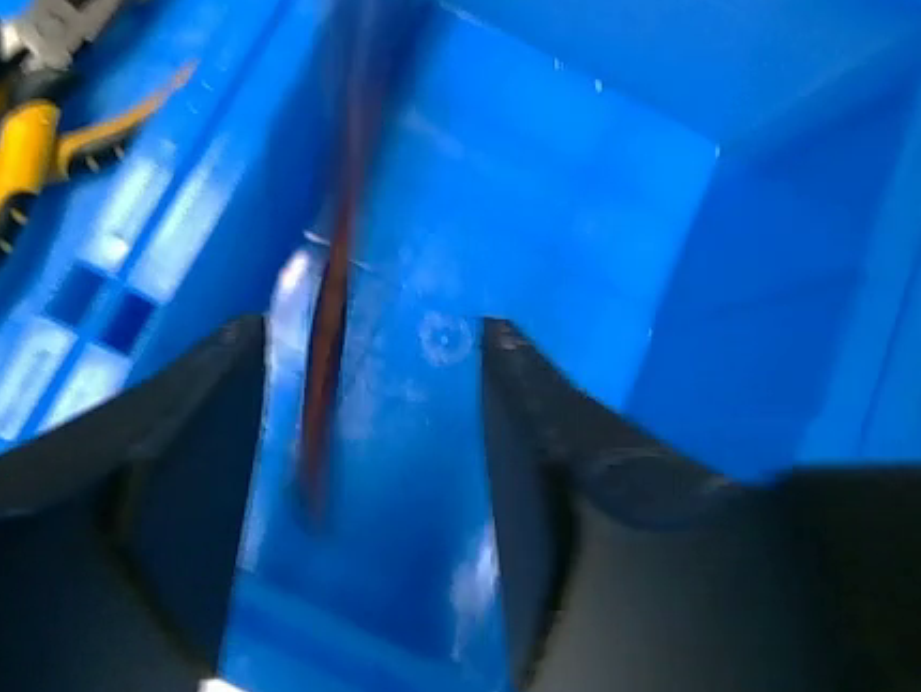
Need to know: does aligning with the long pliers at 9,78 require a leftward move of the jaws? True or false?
True
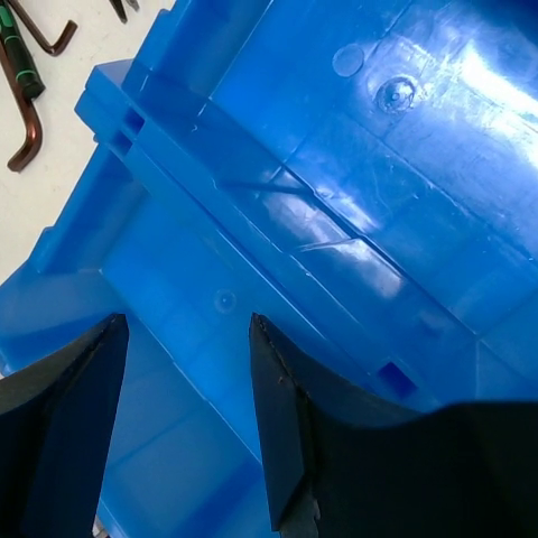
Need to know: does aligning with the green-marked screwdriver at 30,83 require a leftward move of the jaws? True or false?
True
